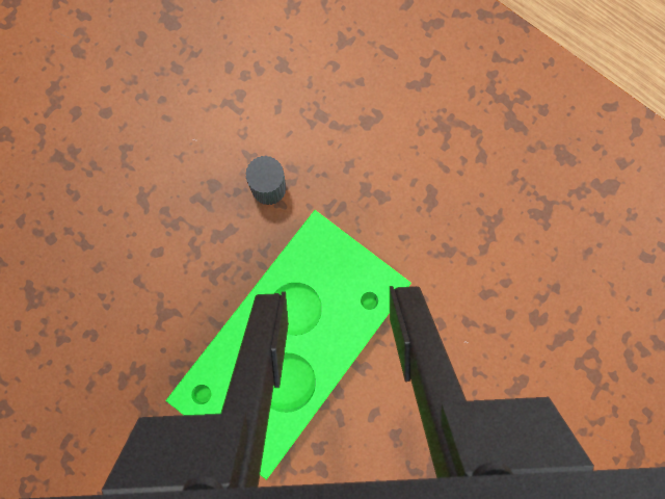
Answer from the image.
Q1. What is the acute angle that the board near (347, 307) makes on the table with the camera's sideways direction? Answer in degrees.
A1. 53

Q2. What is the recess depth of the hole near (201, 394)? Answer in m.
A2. 0.007

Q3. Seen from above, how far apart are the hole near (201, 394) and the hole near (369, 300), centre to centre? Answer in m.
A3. 0.091

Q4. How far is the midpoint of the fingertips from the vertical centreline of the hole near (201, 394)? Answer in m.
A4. 0.069

